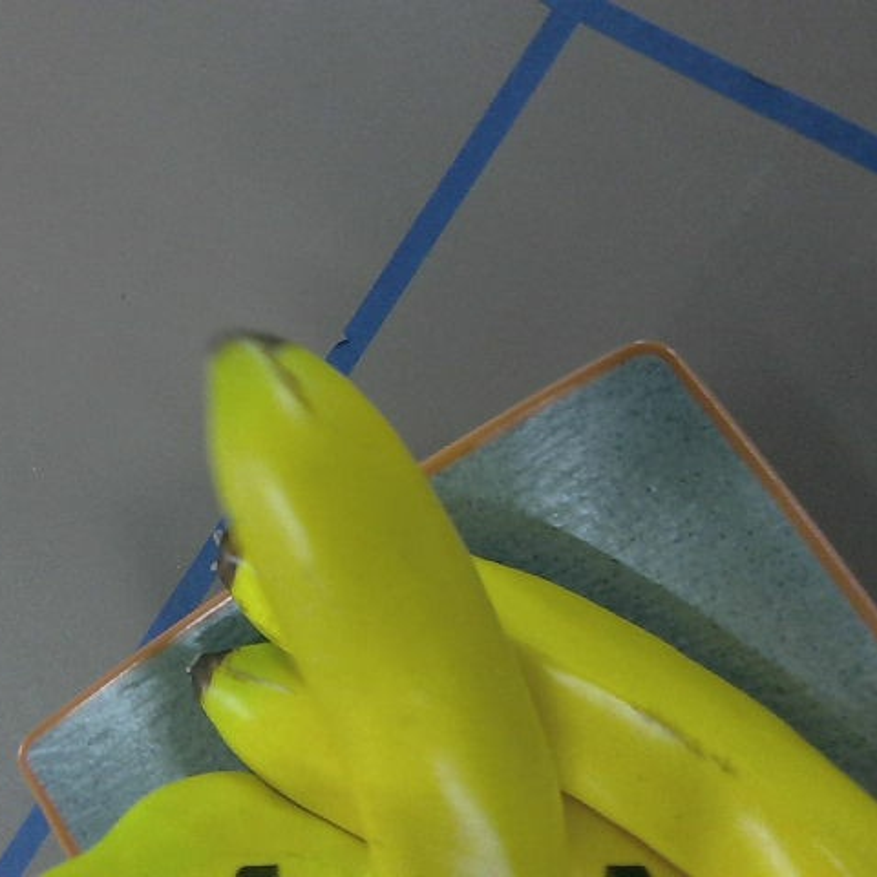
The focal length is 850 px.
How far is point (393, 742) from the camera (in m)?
0.177
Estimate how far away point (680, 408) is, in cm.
20.5
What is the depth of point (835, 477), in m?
0.254
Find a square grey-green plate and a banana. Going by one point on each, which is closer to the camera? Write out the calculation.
Square grey-green plate: at (614, 485), depth: about 21.3 cm
Banana: at (401, 647), depth: about 17.4 cm
Depths: 17.4 < 21.3
Answer: banana
